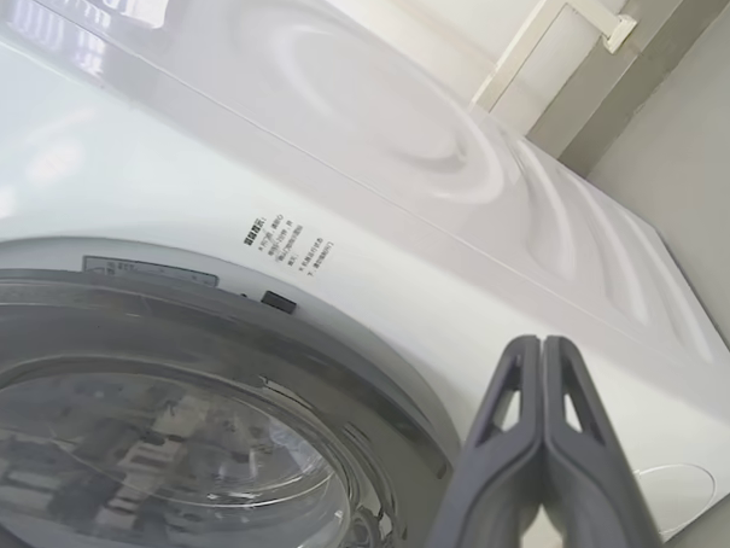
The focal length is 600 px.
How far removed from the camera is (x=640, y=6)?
3.120 ft

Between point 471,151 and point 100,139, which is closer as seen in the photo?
point 100,139

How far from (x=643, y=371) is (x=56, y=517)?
49.7 centimetres

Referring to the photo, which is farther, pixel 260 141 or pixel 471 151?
pixel 471 151

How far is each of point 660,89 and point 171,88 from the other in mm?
853

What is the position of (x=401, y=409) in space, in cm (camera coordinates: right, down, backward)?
(2.3, 8.3, -37.2)

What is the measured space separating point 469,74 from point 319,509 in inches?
31.09

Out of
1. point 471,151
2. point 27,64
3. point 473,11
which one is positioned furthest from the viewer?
point 473,11

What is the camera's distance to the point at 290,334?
1.177 feet

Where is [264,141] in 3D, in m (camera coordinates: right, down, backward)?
(-0.056, -0.077, -0.368)

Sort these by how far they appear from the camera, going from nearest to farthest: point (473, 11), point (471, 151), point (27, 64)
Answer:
1. point (27, 64)
2. point (471, 151)
3. point (473, 11)

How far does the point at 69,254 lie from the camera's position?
372mm

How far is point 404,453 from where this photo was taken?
1.267 ft

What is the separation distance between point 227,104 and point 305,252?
0.10 m

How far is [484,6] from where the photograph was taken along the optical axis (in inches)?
39.24

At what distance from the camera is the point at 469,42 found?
1031 mm

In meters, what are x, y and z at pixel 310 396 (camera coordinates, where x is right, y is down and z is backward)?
(-0.030, 0.074, -0.378)

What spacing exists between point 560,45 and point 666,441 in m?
0.81

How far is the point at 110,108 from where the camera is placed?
332mm

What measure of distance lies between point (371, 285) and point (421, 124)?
196 millimetres

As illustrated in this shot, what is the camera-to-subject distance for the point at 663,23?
0.86m

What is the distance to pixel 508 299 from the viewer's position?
37.7 cm

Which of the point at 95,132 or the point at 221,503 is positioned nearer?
the point at 95,132
